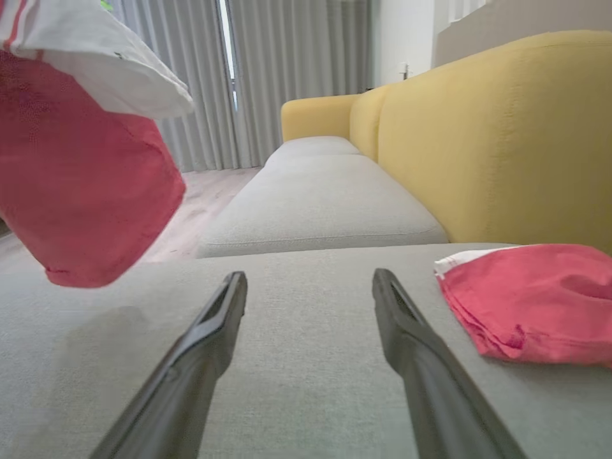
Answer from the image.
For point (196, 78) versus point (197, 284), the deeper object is point (196, 78).
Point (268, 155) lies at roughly 3.751m from the camera.
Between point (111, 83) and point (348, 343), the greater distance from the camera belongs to point (348, 343).
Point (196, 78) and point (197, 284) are 3.715m apart.
